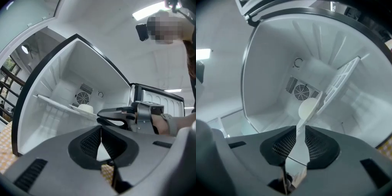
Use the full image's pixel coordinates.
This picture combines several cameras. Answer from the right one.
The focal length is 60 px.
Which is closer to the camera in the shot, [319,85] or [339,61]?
[339,61]

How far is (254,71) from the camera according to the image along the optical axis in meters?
0.170

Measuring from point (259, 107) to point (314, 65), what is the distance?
0.348 meters

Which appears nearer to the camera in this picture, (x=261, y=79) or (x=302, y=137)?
(x=261, y=79)

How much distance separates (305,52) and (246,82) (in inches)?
10.13

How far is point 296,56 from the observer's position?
0.837 feet

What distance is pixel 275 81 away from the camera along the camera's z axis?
0.936 feet

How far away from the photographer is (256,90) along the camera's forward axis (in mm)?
226

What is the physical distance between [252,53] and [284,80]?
21.4cm

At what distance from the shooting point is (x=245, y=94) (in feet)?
0.616

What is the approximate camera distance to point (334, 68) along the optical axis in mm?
195

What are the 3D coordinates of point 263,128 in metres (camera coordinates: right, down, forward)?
(-0.144, 0.141, 0.243)

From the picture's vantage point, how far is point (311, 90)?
27.4cm

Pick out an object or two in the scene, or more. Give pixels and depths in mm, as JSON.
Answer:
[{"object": "plate", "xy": [308, 108], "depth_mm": 166}]

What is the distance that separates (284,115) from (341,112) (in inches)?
12.70

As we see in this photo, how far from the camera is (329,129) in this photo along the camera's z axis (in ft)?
0.913

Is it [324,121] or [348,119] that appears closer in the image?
[348,119]

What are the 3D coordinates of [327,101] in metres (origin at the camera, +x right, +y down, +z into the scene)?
(0.062, 0.006, 0.098)
